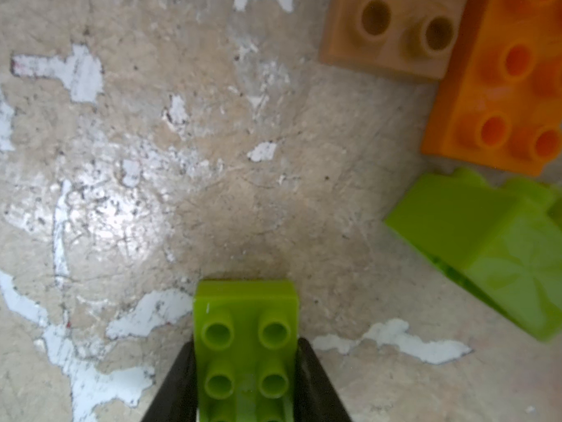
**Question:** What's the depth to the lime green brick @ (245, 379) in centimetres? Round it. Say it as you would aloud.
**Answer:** nine centimetres

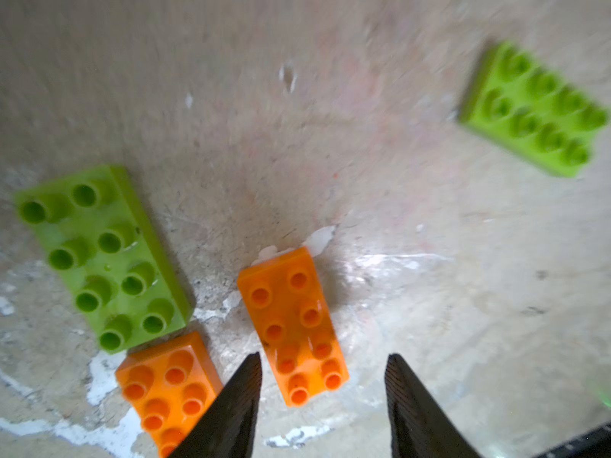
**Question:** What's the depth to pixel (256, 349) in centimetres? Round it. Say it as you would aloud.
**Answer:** thirteen centimetres

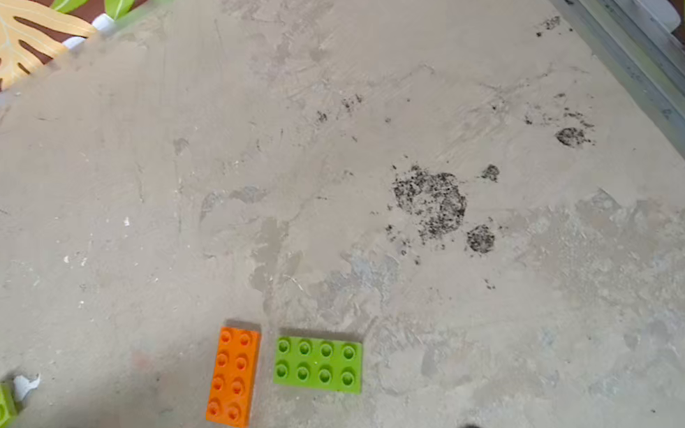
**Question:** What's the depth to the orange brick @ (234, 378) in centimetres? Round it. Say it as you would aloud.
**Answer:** thirty-five centimetres

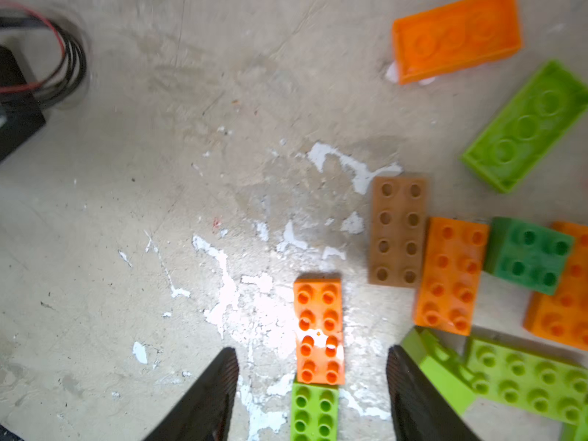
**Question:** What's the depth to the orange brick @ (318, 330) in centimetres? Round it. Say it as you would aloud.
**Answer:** sixteen centimetres

